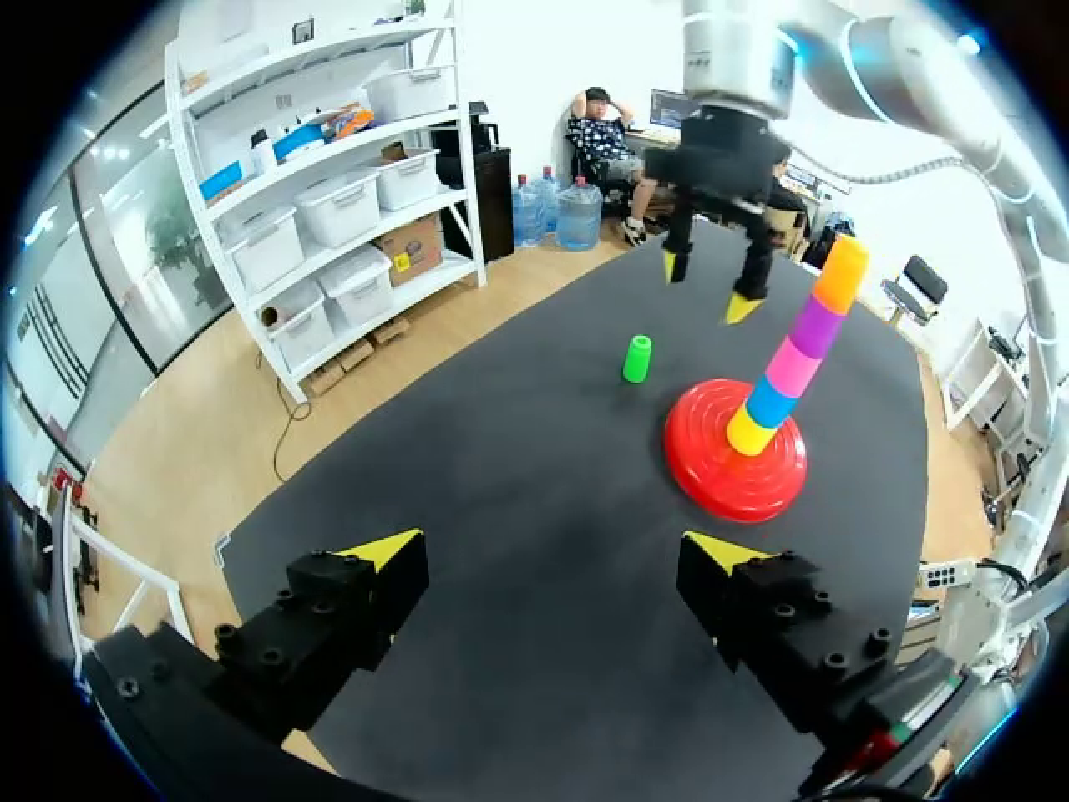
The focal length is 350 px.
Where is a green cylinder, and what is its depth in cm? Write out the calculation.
Position in the image: (640, 351)
Edge pixels: (632, 381), (644, 336)
Size in pixels = sqrt((644 - 632)^2 + (381 - 336)^2) = 47 px
Actual size ≈ 5.5 cm
Depth = focal length * actual size / size in pixels = 350 * 5.5 / 47 = 41.0 cm
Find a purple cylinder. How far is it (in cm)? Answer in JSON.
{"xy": [814, 329], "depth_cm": 20.6}
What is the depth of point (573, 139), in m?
1.854
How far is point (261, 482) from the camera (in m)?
1.043
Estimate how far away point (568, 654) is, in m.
0.234
